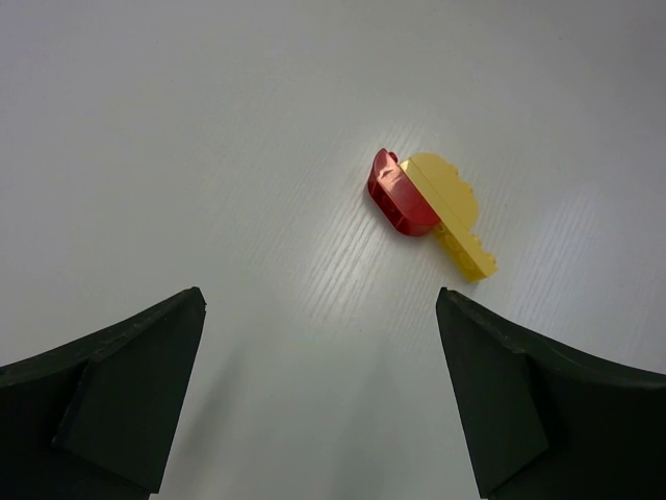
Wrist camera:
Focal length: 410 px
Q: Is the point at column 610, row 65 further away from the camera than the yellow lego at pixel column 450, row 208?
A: Yes
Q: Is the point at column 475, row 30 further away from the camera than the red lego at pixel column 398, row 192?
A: Yes
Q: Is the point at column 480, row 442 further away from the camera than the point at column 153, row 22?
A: No
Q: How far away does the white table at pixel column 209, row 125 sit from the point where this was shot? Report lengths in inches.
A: 12.2 inches
